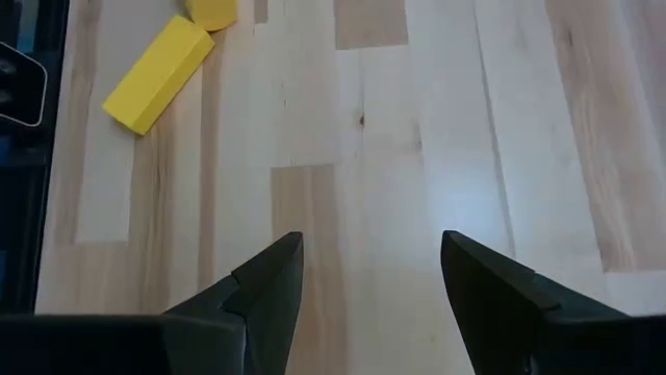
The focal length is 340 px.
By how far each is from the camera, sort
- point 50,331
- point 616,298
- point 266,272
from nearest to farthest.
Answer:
point 50,331 < point 266,272 < point 616,298

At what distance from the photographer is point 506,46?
206 millimetres

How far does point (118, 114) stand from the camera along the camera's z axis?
198 mm

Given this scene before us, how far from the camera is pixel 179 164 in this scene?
20.5 cm

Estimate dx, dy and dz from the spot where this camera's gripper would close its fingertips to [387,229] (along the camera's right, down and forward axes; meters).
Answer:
(0.018, 0.004, 0.079)

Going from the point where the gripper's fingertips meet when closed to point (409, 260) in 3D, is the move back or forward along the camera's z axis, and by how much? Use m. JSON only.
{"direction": "forward", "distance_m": 0.075}

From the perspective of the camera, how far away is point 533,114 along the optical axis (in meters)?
0.196

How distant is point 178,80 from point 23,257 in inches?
5.50

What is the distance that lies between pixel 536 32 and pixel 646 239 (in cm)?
13.2

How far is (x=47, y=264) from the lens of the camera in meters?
0.198

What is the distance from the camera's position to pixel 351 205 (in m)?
0.192

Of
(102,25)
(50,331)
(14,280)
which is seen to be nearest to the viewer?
(50,331)

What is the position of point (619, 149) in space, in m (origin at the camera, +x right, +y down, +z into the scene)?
(0.159, -0.022, 0.188)

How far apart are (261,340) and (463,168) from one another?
15.8 centimetres

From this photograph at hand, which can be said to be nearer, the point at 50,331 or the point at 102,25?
the point at 50,331

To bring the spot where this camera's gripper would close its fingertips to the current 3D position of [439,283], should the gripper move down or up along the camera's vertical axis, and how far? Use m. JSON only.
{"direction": "down", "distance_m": 0.032}

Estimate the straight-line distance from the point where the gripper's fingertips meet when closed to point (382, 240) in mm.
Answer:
80

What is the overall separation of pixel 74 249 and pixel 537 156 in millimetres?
274

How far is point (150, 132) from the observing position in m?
0.211

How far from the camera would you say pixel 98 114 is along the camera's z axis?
0.216 m

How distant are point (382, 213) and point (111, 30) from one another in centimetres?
21.9

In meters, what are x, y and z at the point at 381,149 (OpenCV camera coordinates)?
(0.026, -0.023, 0.198)

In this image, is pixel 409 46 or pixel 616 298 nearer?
pixel 616 298

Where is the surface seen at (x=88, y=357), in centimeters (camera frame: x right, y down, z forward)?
(-2.6, 1.8, 3.6)

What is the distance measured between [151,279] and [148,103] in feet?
0.336

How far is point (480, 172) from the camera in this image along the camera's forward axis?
0.626 feet

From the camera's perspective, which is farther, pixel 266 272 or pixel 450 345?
pixel 450 345
